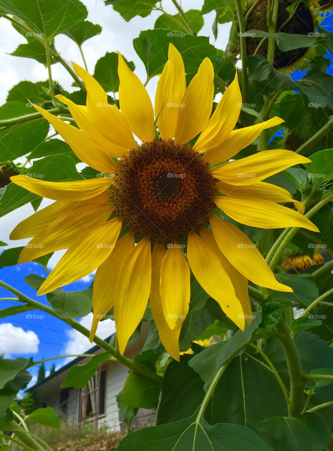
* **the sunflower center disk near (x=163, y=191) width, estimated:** 0.082 m
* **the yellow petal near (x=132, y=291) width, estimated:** 0.025 m
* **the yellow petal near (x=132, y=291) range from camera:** 0.462 m
